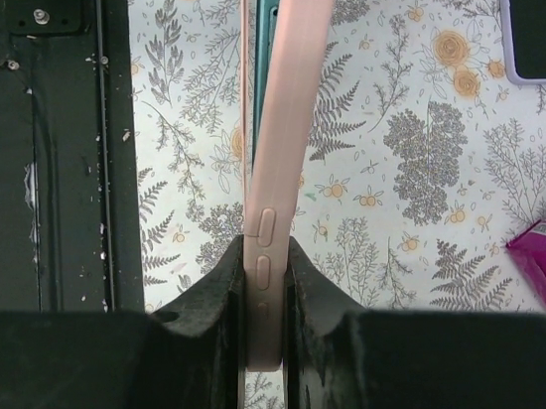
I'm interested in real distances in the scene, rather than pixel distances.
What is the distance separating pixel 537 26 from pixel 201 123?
0.37 meters

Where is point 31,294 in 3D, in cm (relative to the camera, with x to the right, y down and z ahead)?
(-22.6, 8.4, 35.9)

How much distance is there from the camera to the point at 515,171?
41.2cm

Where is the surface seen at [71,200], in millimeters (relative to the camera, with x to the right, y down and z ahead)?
(-193, -4, 369)

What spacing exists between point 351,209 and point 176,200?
6.88 inches

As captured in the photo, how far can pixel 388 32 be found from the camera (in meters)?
0.41

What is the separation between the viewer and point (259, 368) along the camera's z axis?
115 mm

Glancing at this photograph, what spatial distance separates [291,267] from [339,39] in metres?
0.35

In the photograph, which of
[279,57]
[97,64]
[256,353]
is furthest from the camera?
[97,64]

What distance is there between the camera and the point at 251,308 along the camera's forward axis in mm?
107

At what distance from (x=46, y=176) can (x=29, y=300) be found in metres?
0.12

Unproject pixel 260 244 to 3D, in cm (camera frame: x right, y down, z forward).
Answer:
(-0.3, 1.0, 10.1)

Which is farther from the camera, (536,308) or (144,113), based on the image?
(536,308)

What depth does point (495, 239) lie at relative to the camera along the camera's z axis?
1.333 feet

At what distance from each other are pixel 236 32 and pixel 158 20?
0.262 ft

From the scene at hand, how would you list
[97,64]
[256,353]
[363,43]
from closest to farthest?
[256,353] < [97,64] < [363,43]

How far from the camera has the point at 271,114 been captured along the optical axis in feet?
0.28

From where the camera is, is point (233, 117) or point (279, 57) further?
point (233, 117)

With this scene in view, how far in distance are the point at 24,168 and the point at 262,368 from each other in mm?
350

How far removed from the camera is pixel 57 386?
3.1 centimetres

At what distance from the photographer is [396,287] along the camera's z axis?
39.4cm

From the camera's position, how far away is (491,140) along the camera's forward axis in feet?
1.35
